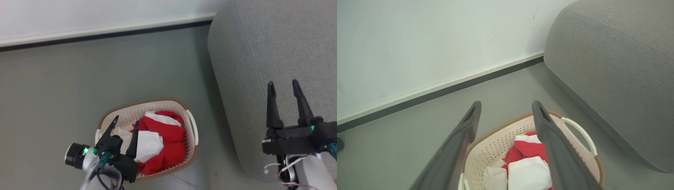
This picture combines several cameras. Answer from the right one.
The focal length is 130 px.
depth reading for the spot at [434, 105] (centimeters) = 57.4
depth reading for the spot at [580, 124] (centimeters) = 49.5
depth reading for the spot at [495, 124] (centimeters) = 51.2
depth reading for the spot at [534, 10] (centimeters) = 51.3
depth reading for the spot at [570, 20] (centimeters) = 39.3
